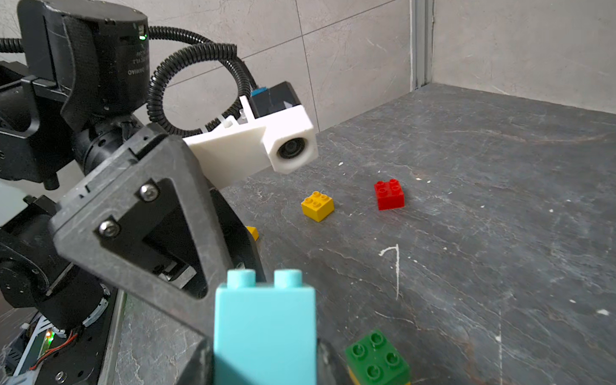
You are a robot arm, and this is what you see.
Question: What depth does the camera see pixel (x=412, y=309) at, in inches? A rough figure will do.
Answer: 11 inches

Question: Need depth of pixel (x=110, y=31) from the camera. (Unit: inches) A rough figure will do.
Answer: 6 inches

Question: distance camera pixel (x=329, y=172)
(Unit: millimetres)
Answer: 497 millimetres

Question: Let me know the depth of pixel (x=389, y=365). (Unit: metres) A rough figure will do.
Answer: 0.21 metres

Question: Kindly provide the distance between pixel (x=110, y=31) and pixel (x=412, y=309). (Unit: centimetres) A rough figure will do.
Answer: 31 centimetres

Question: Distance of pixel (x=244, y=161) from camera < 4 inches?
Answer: No

